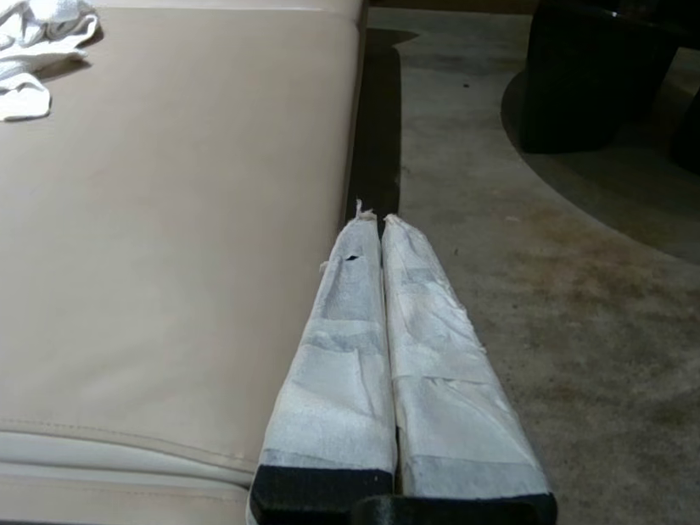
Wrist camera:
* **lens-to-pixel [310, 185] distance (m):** 0.521
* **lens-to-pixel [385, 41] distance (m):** 1.798
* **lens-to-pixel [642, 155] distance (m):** 1.346
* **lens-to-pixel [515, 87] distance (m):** 1.581
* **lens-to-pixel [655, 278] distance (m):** 1.063
